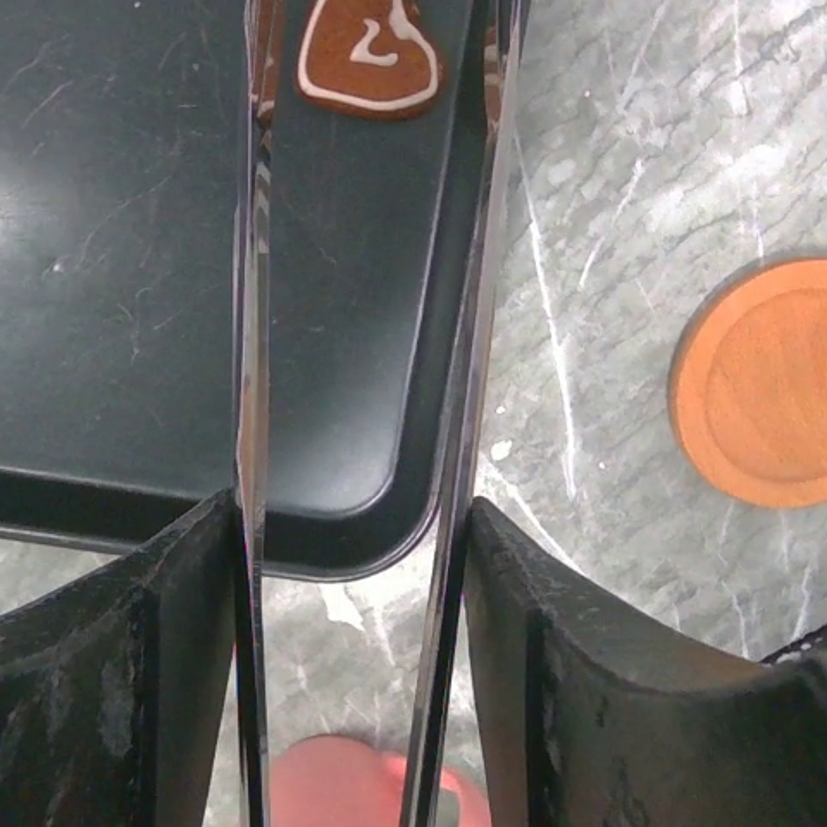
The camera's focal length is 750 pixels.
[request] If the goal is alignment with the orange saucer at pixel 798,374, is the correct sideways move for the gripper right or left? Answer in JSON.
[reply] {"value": "right"}
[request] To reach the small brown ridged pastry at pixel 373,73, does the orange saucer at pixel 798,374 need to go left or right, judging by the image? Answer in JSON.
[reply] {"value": "left"}
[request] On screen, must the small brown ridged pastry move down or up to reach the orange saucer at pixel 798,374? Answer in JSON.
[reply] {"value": "down"}
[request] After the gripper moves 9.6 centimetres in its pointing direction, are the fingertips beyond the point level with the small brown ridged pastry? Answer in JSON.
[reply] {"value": false}
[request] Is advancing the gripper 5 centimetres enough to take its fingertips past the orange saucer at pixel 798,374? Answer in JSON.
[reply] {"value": false}
